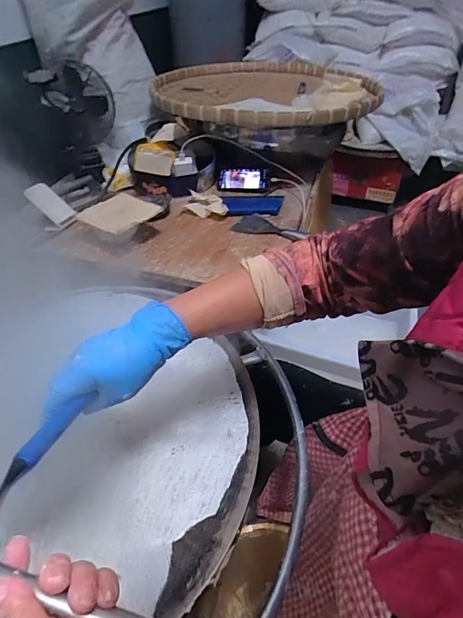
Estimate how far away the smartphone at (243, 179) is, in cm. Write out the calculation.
Opposite edges: (217, 179), (270, 181)
Actual size parallel to the image plane ≈ 16.0 cm
Size in the image = √((270 − 217)² + (181 − 179)²) = 53 px
Focal length ≈ 370 px
Distance = focal length × actual size / size in the image = 370 × 16.0 / 53 = 111.7 cm
